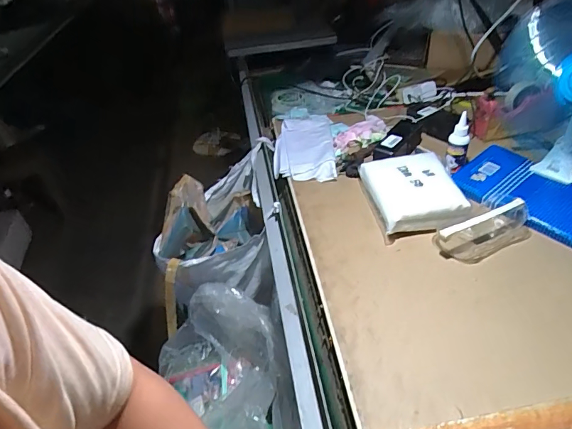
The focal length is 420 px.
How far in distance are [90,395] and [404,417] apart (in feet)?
1.257

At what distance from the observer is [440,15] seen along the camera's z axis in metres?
1.315

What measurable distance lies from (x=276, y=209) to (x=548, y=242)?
521mm

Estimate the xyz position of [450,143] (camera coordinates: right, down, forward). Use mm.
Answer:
(352, -152, 883)

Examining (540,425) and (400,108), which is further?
(400,108)

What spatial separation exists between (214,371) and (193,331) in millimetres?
112

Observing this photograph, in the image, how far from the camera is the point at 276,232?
898 mm

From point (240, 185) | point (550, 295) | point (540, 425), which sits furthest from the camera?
point (240, 185)

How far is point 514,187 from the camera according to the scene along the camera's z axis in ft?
2.780

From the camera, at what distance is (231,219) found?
113.6 centimetres

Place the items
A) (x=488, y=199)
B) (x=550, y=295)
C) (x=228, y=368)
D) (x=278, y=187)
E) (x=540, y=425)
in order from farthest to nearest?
(x=278, y=187) > (x=228, y=368) > (x=488, y=199) > (x=550, y=295) > (x=540, y=425)

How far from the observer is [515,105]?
0.995 meters

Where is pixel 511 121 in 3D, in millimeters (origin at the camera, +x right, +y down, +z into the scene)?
(546, -226, 1001)

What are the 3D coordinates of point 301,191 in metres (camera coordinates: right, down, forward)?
(0.035, -0.052, 0.936)

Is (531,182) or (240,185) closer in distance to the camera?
(531,182)

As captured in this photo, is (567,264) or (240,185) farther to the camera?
(240,185)

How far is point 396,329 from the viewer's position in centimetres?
64.4

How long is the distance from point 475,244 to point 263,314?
0.432 m

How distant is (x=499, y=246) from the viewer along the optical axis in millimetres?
751

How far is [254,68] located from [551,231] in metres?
1.152

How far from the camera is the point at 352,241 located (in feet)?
2.529

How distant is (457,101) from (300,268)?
0.715m

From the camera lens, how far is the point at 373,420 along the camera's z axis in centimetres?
53.9
